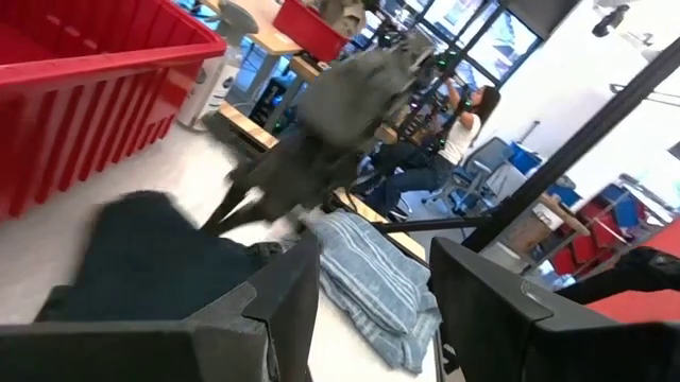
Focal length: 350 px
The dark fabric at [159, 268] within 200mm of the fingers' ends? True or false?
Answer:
false
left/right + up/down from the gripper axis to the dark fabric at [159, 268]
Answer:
left 247mm and down 185mm
